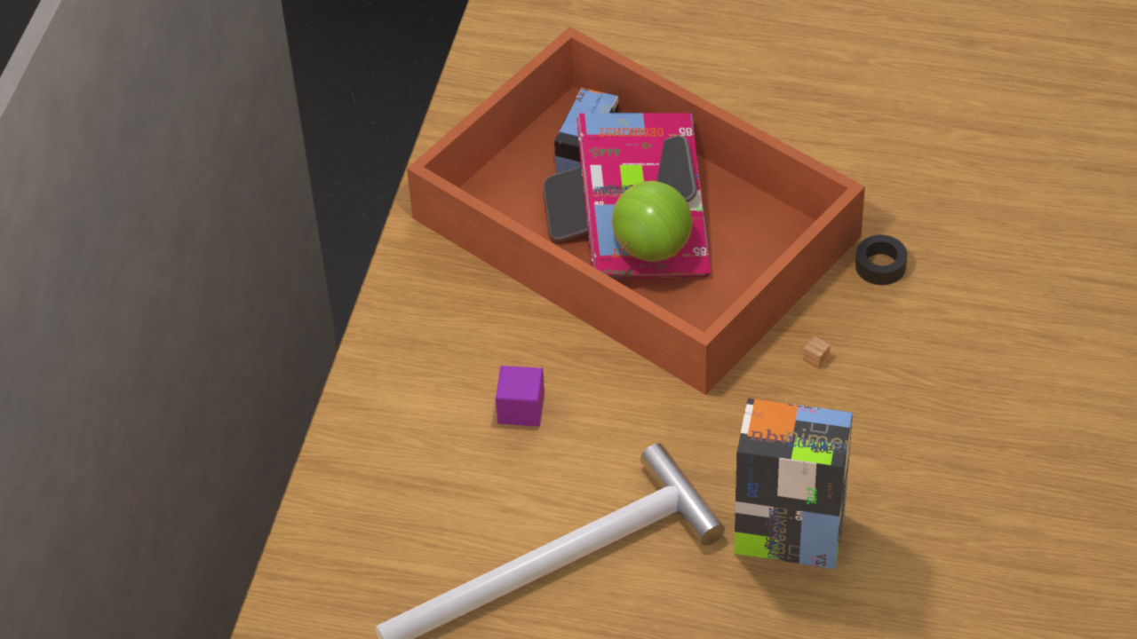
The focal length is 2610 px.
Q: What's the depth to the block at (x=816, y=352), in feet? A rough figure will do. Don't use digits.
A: Eight feet
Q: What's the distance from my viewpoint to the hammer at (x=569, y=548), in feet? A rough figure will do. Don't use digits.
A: Eight feet
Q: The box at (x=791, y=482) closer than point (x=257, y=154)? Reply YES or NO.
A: YES
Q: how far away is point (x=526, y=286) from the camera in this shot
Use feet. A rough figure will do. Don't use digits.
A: Nine feet
